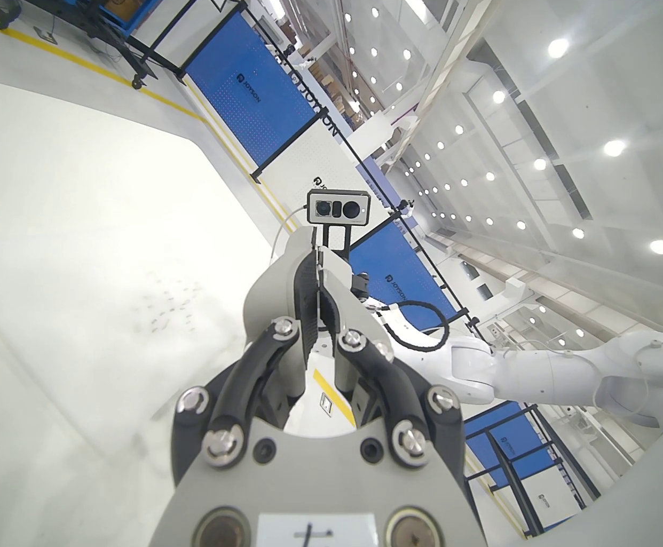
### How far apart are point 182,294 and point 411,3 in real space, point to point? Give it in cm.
roughly 816 centimeters

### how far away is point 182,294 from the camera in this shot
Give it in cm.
roughly 33 centimeters

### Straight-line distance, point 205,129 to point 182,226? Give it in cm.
roughly 297 centimeters

